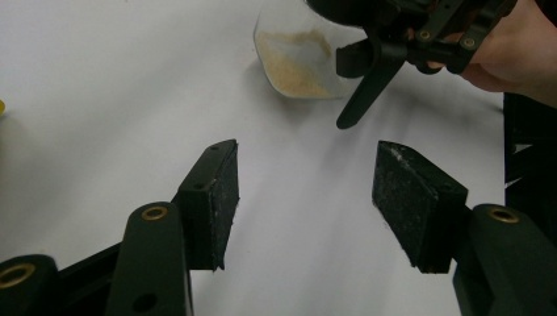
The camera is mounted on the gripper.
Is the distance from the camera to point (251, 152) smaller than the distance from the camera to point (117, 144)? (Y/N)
N.
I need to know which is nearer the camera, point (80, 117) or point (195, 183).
Point (195, 183).
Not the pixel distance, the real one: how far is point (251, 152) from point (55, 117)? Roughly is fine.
120 mm.
